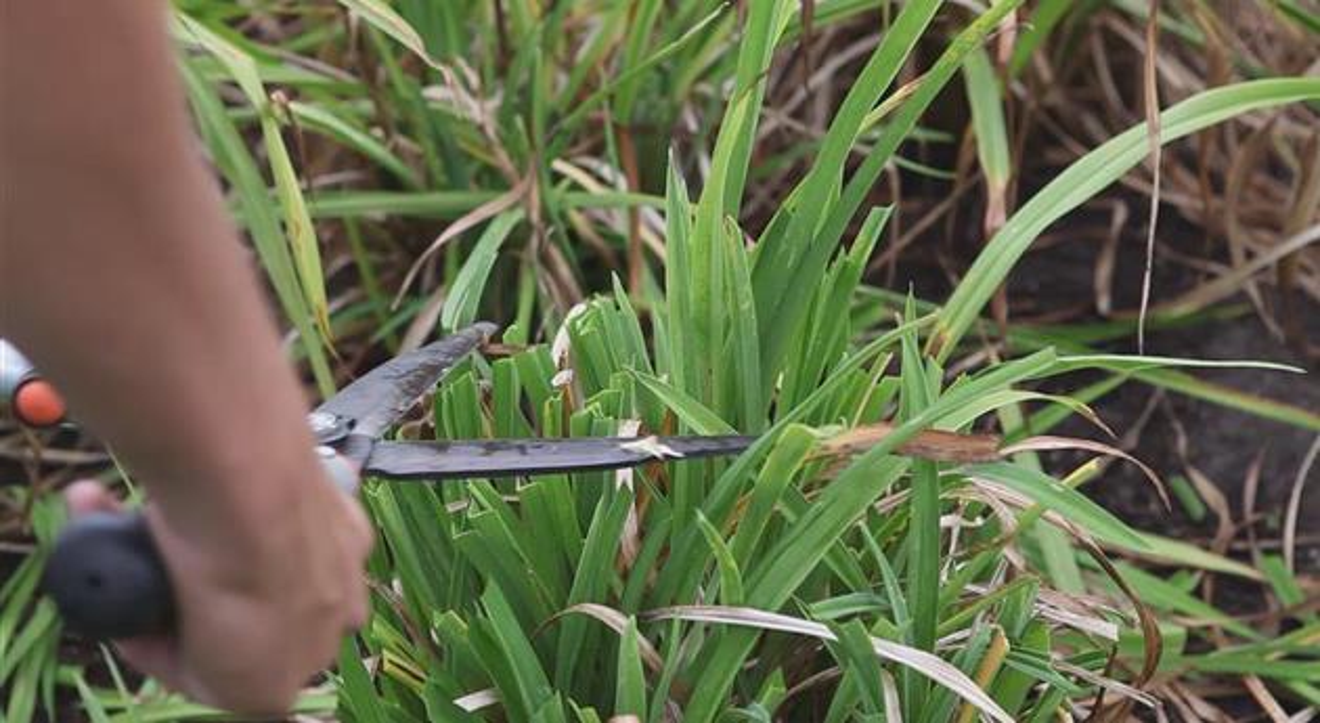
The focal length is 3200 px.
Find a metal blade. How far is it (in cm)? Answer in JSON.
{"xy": [539, 457], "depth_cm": 153.0}
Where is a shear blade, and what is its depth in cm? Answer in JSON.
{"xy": [401, 382], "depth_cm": 165.0}
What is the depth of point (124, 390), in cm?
110.3
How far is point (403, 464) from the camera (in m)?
1.513
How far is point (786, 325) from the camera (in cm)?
182.3
